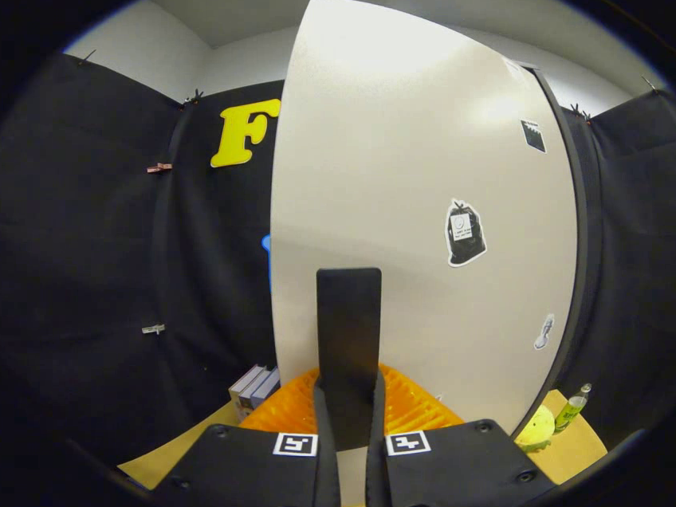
Measured from the camera, pixel (233, 324) is 75.9 cm away.
Measured from the camera, pixel (261, 257) is 76.1 cm away.
Measured from the camera, pixel (159, 138) is 71.3 cm away.
Measured from the camera, pixel (139, 265) is 67.6 cm away.
Measured from the camera, pixel (237, 148) is 76.5 cm away.
Measured from the camera, pixel (271, 108) is 74.9 cm away.
